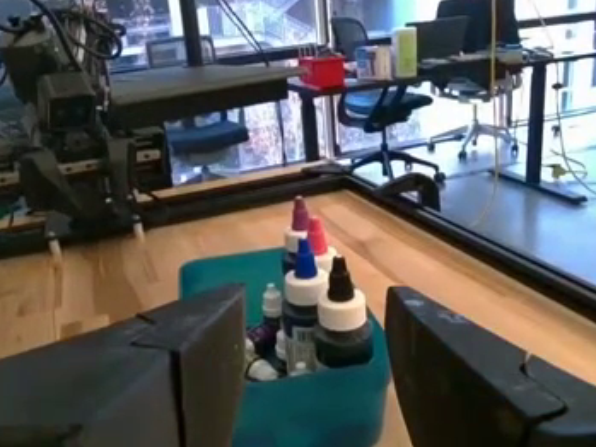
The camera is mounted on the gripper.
### Figure out if the end effector must move up or down in its own image frame to point at the small bottle seen at <345, 331>. Answer in JSON.
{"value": "down"}

### How far forward must the end effector still travel before its fingertips come level with the teal box seen at <311, 417>, in centimetres? Answer in JSON.
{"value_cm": 15.6}

### What is the projected distance from the fingertips to the small bottle seen at <345, 331> along the approach direction, in centimetres? Answer in JSON.
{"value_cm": 17.2}

### How far laterally do the gripper fingers have to travel to be aligned with the small bottle seen at <345, 331>, in centimetres? Answer in JSON. Use signs: + is right.
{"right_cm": 3.2}

